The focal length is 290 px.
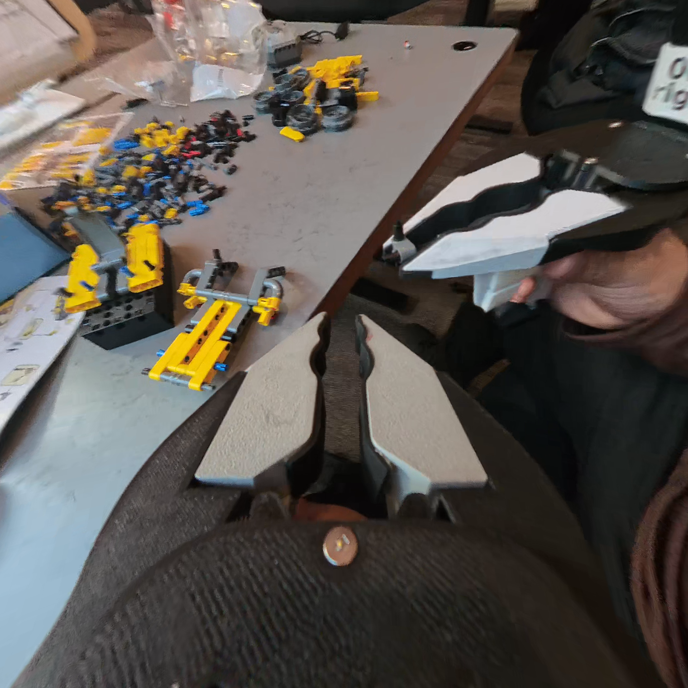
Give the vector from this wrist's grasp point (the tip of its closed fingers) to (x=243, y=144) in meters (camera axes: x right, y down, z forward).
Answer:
(-0.129, -0.244, 0.222)

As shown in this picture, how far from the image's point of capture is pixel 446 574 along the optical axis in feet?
0.15

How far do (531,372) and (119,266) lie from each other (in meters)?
0.41

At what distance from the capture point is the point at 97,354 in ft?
0.77

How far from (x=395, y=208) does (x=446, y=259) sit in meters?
0.18

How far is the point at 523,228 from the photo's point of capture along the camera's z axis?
132 millimetres

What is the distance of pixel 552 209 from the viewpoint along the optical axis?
5.35 inches

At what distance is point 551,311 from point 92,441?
0.41 meters

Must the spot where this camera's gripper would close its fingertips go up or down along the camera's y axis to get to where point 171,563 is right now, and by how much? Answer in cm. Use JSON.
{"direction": "down", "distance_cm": 5.1}

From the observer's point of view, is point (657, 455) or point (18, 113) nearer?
point (657, 455)

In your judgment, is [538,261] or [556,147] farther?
[556,147]

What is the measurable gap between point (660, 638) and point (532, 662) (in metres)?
0.27

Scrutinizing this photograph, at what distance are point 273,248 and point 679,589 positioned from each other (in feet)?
1.26

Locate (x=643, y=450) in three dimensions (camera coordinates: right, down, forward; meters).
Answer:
(0.245, 0.087, 0.235)

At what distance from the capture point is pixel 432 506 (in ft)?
0.20

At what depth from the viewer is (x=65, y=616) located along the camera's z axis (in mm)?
47

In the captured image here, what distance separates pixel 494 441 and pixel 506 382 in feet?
1.01

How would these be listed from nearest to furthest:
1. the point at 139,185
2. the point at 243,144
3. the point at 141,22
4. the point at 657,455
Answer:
the point at 657,455 < the point at 139,185 < the point at 243,144 < the point at 141,22

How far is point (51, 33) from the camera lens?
0.42 m

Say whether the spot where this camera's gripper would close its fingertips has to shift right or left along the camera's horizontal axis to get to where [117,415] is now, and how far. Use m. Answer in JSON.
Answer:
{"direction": "left", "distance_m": 0.161}

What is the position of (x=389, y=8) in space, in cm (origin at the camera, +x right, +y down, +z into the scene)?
(8.3, -61.4, 52.9)

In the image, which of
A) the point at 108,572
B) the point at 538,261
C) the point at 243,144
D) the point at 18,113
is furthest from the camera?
the point at 18,113

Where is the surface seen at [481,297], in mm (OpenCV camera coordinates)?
(81, -27, 170)

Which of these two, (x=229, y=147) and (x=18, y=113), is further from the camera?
(x=18, y=113)

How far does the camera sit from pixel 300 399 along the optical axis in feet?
0.28

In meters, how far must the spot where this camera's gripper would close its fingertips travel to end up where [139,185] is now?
0.36

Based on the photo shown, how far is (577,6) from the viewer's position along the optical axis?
105.8cm
